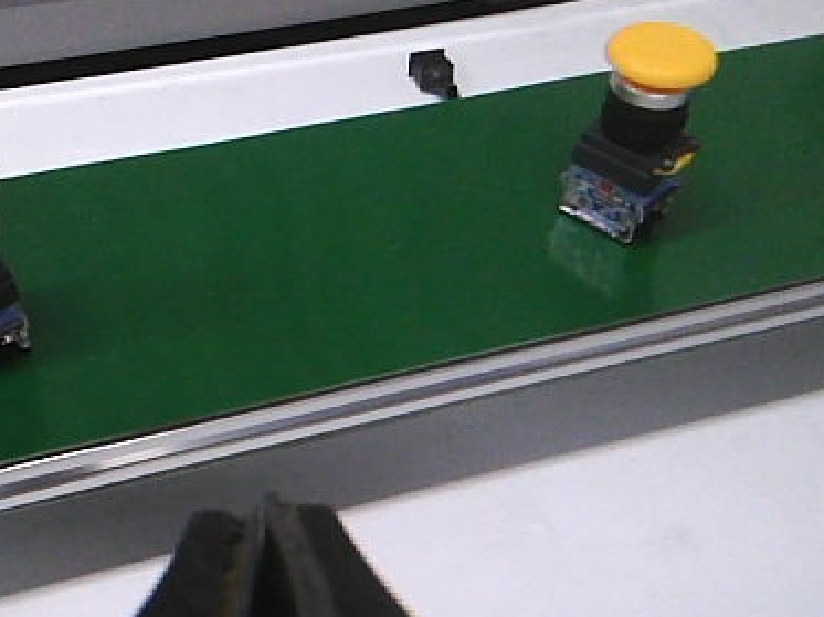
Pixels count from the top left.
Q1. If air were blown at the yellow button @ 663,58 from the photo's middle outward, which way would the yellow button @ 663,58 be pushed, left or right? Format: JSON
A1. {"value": "right"}

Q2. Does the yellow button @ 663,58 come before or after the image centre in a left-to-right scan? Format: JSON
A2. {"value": "after"}

